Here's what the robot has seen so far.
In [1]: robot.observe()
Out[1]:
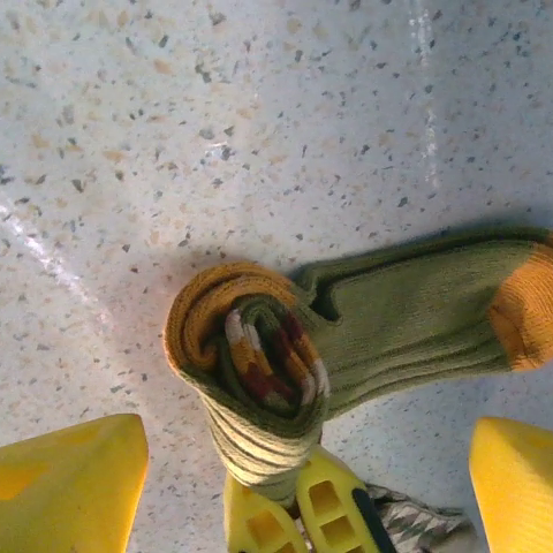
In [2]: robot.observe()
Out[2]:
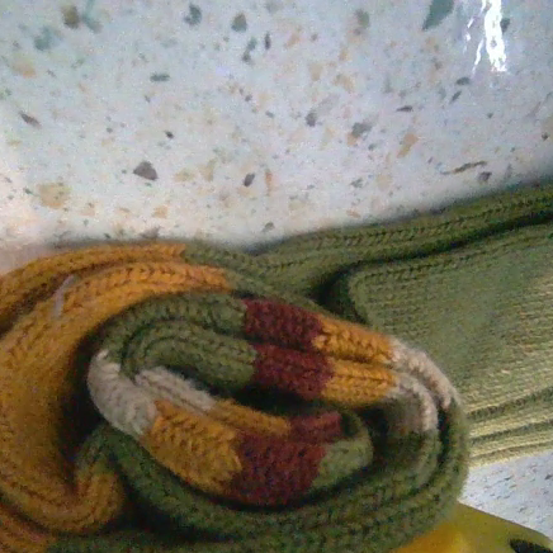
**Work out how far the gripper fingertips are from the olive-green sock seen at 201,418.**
~0.041 meters

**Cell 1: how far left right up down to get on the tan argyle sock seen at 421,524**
right by 0.088 meters, down by 0.247 meters

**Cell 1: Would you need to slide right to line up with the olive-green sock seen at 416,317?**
yes

